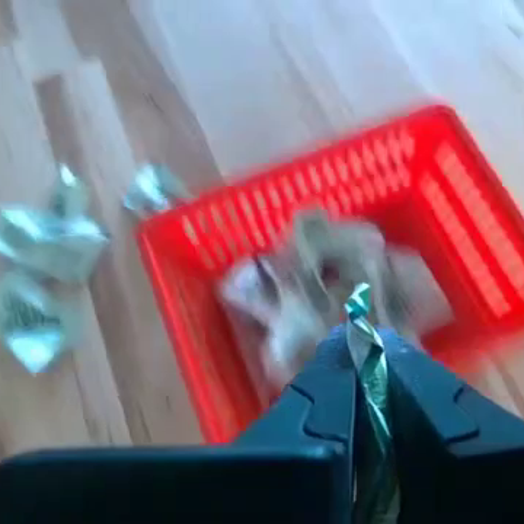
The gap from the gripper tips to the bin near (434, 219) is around 5.9 inches.
